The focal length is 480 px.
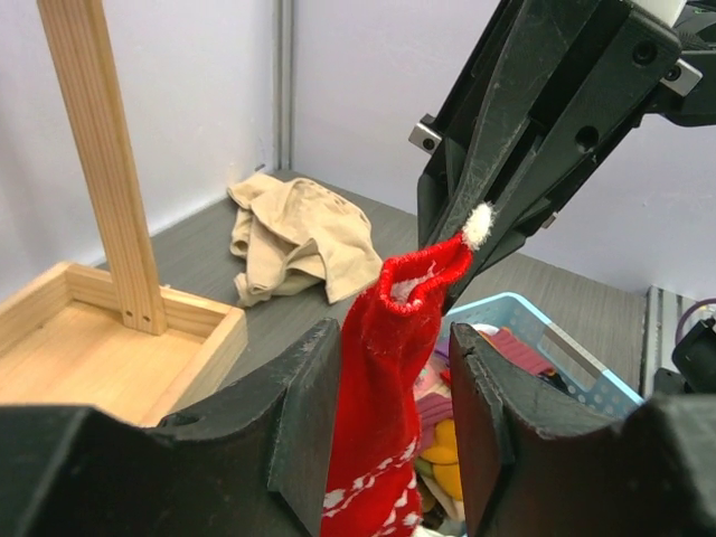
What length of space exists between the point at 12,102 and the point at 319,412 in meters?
0.608

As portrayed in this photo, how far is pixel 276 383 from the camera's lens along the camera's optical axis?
0.308ft

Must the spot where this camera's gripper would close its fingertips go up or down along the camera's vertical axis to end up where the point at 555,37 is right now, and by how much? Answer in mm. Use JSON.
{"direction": "up", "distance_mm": 98}

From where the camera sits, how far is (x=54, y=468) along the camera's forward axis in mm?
34

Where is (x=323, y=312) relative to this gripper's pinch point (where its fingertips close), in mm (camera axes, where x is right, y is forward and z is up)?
(-54, 492, -39)

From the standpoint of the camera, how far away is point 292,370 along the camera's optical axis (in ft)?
0.329

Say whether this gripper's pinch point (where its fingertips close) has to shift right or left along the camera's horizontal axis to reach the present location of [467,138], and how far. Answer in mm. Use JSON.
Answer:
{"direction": "right", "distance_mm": 35}

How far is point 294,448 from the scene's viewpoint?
85mm

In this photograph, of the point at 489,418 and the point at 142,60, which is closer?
the point at 489,418

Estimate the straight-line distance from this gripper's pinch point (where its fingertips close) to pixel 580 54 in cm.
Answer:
11.5

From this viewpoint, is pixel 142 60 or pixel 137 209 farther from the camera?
pixel 142 60

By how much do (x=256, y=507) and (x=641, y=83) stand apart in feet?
0.561

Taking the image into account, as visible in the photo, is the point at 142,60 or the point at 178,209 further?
the point at 178,209

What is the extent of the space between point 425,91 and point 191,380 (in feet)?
1.896

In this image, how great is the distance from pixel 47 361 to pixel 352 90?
2.014ft

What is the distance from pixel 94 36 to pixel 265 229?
0.376m

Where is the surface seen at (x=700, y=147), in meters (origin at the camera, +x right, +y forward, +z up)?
(0.478, 0.630, 0.170)

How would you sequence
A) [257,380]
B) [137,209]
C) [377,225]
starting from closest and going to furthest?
[257,380]
[137,209]
[377,225]

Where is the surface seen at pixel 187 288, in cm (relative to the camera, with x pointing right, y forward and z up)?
(-22.4, 66.0, -2.6)

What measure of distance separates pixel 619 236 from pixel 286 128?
2.094 ft

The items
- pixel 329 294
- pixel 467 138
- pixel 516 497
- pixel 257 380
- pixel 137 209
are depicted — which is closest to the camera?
pixel 516 497

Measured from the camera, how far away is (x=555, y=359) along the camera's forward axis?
0.529 meters

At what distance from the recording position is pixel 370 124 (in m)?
0.872

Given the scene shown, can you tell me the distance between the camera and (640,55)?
15.5cm

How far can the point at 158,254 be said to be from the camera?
71.2 centimetres

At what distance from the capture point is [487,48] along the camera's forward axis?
0.611ft

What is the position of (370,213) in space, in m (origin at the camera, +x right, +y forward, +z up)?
(0.025, 0.874, 0.100)
